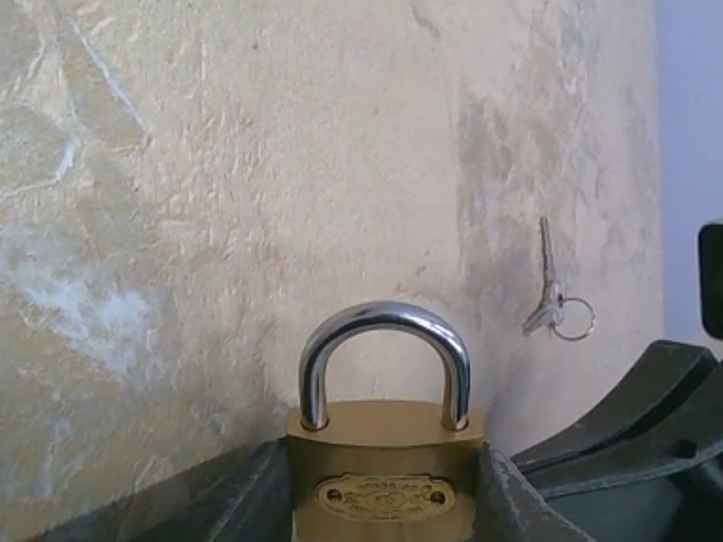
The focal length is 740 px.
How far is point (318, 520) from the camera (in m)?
0.141
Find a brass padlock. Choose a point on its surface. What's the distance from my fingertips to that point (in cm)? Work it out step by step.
Where the fingertips would meet: pixel (382, 473), depth ≈ 14.8 cm
Brass padlock: pixel (384, 469), depth ≈ 13.4 cm
Forward = object depth - fingertip depth = 13.4 - 14.8 = -1.4 cm
Right of the fingertips ≈ 0.1 cm
Down from the fingertips ≈ -0.3 cm
Total distance = sqrt(forward^2 + right^2 + down^2) = sqrt((-1.4)^2 + 0.1^2 + (-0.3)^2) = 1.4 cm
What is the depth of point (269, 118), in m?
0.151
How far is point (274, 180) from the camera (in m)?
0.153
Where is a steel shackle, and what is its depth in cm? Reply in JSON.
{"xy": [376, 316], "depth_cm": 12.8}
